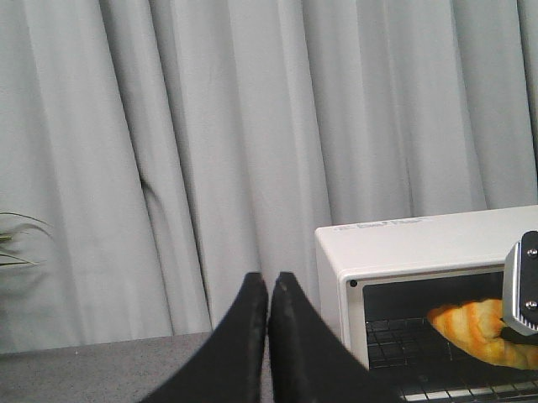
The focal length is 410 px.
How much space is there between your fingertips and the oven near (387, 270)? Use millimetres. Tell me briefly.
The gap is 353 mm.
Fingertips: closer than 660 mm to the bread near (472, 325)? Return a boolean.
True
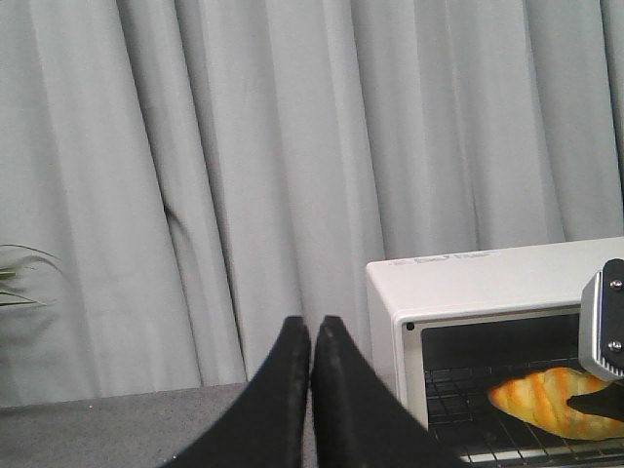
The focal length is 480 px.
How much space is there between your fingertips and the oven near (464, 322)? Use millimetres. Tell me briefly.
The gap is 372 mm.
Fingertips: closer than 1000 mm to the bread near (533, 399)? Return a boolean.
True
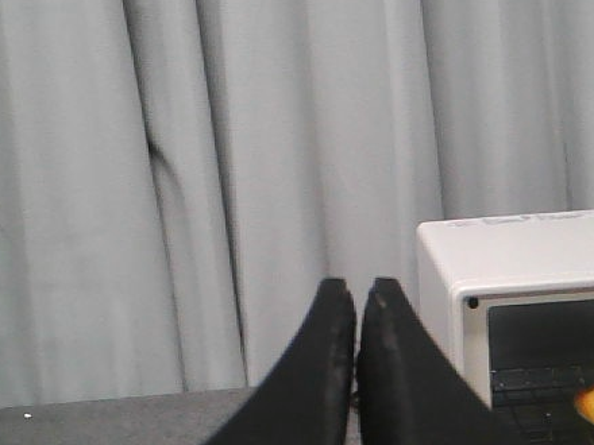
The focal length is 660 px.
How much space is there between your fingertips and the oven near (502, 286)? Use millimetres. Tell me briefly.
The gap is 369 mm.
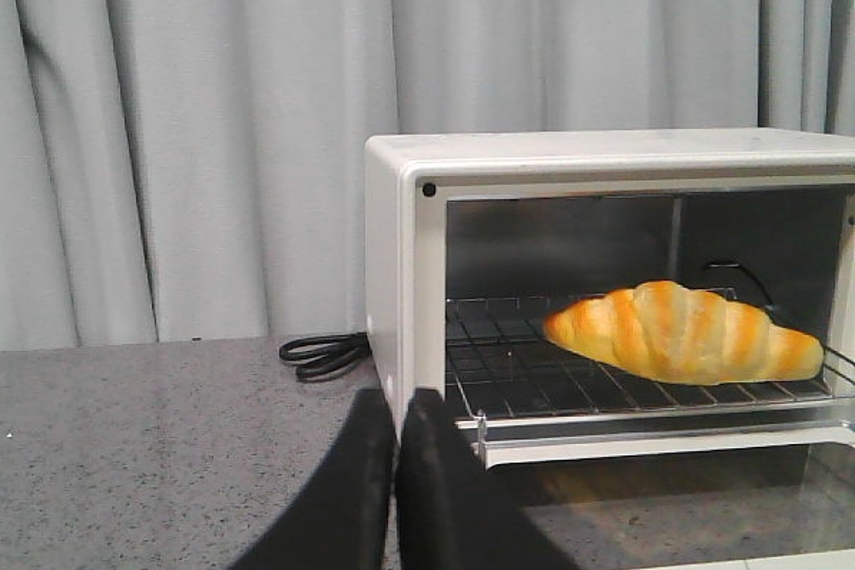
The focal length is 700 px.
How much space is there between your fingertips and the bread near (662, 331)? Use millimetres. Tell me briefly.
The gap is 319 mm.
